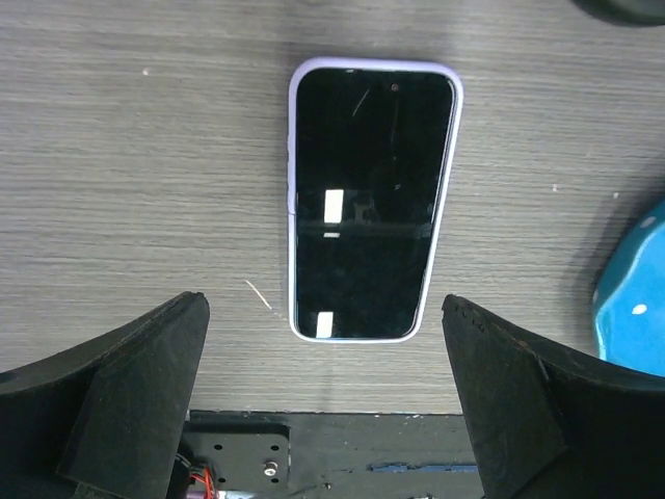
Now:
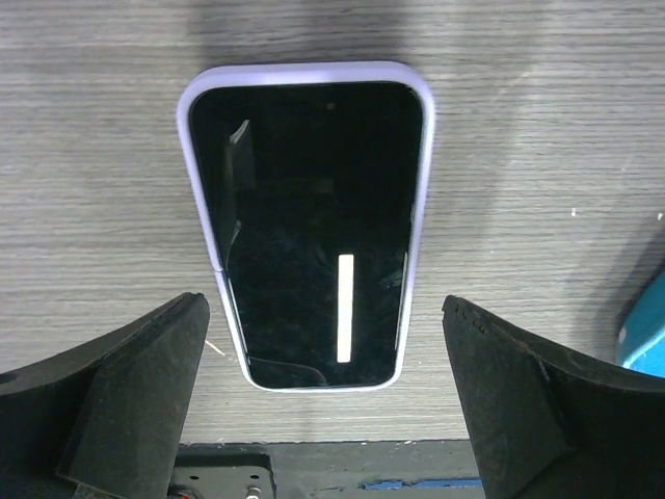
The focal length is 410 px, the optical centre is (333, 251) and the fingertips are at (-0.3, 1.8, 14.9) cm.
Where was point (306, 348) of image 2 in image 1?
[346, 295]
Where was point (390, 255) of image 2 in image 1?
[423, 209]
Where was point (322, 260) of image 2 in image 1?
[372, 210]
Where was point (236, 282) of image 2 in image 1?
[303, 225]
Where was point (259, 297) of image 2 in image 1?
[319, 240]
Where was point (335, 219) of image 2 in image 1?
[387, 174]
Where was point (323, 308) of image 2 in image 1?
[366, 254]
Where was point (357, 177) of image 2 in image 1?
[406, 142]
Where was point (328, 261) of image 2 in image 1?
[376, 211]
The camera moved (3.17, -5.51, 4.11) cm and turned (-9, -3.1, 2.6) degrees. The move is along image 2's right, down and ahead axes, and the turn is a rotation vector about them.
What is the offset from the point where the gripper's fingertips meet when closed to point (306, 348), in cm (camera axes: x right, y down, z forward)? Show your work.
Same point in image 1: (346, 295)
Lens distortion: small
Without the rotation = (346, 295) rotated by (9, 3.1, -2.6) degrees = (369, 229)
Disparity in y = 229 - 348 = -119 px
Pixels from centre = 229 - 251 = -22 px
Depth = (focal length × move down - pixels from centre × move ahead) / disparity = (410 × (-5.51) - (-22) × 4.11) / (-119) = (-2259.1 - (-90.42)) / (-119) = -2168.68 / (-119) = 18.2 cm
Right of the camera = (x - centre x) × depth / focal length = (306 - 333) × 18.2 / 410 = -1.2 cm
Down from the camera = (y - centre y) × depth / focal length = (348 - 251) × 18.2 / 410 = 4.3 cm
Offset = (right, down, depth) - fingertips = (-1.2, 4.3, 18.2) - (-0.3, 1.8, 14.9) = (-0.9, 2.5, 3.3) cm
Would the fingertips close on that exact spot? no
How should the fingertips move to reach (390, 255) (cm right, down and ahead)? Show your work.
Same point in image 1: (423, 209)
Lens distortion: small
Without the rotation = (423, 209) rotated by (9, 3.1, -2.6) degrees = (446, 136)
Disparity in y = 136 - 255 = -119 px
Pixels from centre = 136 - 251 = -115 px
Depth = (focal length × move down - pixels from centre × move ahead) / disparity = (410 × (-5.51) - (-115) × 4.11) / (-119) = (-2259.1 - (-472.65)) / (-119) = -1786.45 / (-119) = 15.0 cm
Right of the camera = (x - centre x) × depth / focal length = (390 - 333) × 15.0 / 410 = 2.1 cm
Down from the camera = (y - centre y) × depth / focal length = (255 - 251) × 15.0 / 410 = 0.1 cm
Offset = (right, down, depth) - fingertips = (2.1, 0.1, 15.0) - (-0.3, 1.8, 14.9) = (2.4, -1.7, 0.1) cm
Would the fingertips close on that exact spot? maybe
